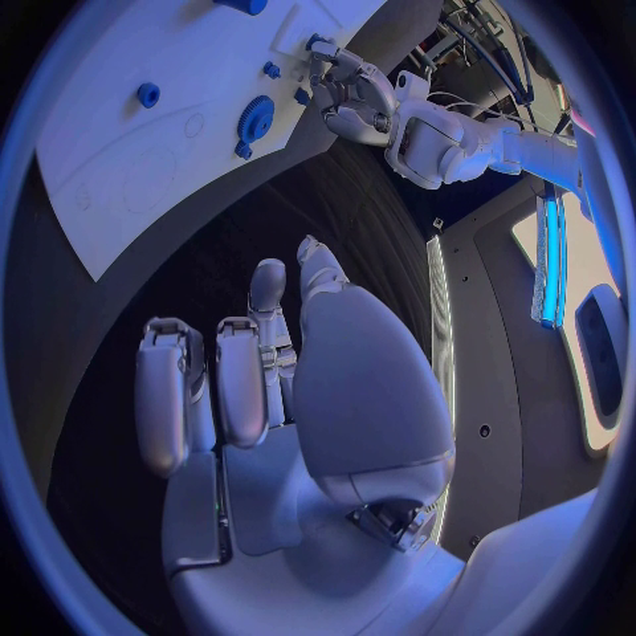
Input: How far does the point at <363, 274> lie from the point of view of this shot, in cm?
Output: The depth is 95.0 centimetres.
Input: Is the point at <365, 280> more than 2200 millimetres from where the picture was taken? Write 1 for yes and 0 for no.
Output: 0
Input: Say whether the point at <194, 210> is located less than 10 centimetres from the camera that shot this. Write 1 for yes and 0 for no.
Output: 0
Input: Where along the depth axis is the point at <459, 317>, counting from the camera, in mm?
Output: About 1471 millimetres from the camera.
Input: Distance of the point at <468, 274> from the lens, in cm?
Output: I'd say 164.4 centimetres.
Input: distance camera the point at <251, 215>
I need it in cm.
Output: 58.4 centimetres, roughly.
